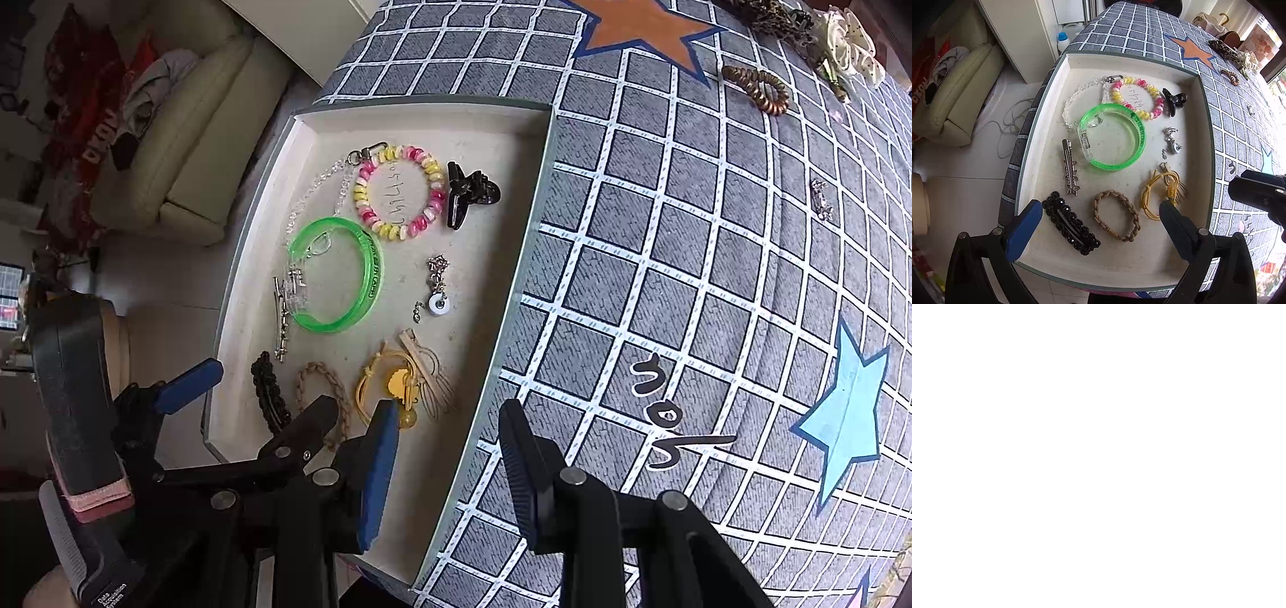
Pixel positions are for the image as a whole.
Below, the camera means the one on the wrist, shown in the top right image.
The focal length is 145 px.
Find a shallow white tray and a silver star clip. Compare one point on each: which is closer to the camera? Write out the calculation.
Shallow white tray: pixel (1076, 61), depth ≈ 18.6 cm
Silver star clip: pixel (1071, 170), depth ≈ 15.7 cm
Compare the depths: 15.7 < 18.6
Closer to the camera: silver star clip
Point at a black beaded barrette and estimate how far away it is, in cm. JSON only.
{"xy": [1071, 226], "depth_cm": 14.6}
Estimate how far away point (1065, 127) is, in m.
0.176
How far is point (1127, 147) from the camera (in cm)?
16.6
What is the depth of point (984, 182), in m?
0.719
